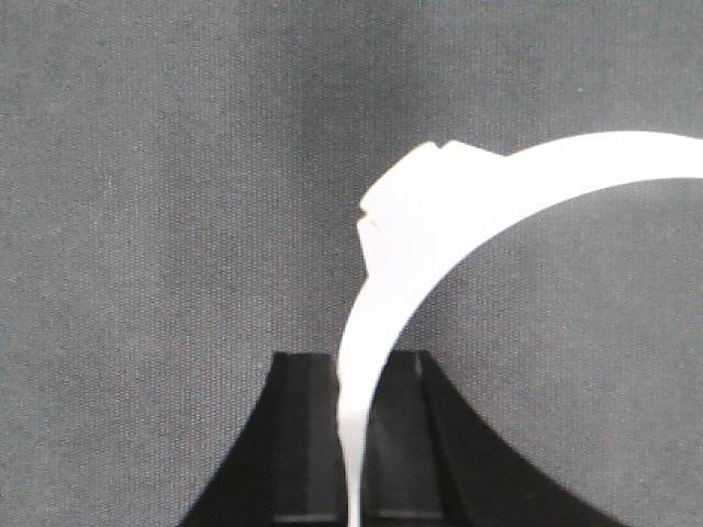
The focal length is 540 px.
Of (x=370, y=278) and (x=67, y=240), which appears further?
(x=67, y=240)

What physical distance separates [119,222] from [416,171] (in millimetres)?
188

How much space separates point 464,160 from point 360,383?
4.7 centimetres

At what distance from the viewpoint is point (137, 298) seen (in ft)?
0.844

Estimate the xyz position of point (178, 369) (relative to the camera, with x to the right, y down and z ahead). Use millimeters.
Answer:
(-81, 59, 257)

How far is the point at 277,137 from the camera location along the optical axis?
0.252 metres

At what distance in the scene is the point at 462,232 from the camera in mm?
96

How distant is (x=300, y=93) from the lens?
0.251 m

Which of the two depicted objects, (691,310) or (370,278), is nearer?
(370,278)

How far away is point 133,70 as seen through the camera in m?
0.254

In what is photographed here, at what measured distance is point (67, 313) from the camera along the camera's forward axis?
25.9cm

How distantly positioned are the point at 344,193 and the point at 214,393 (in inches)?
4.40

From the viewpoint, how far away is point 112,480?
259 mm

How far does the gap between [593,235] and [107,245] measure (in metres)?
0.224

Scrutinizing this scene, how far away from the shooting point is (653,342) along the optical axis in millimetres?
248

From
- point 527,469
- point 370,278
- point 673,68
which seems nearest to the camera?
point 527,469

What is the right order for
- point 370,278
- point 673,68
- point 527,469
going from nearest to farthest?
point 527,469
point 370,278
point 673,68

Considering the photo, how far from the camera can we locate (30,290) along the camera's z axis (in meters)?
0.259

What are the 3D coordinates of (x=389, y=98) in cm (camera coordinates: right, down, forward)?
(1.8, -6.7, 24.9)

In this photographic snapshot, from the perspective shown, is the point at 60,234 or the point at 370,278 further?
the point at 60,234

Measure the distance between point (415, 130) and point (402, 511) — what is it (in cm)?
19.3

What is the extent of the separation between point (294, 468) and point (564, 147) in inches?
2.93

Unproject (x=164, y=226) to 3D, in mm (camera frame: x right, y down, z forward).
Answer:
(-87, -9, 256)
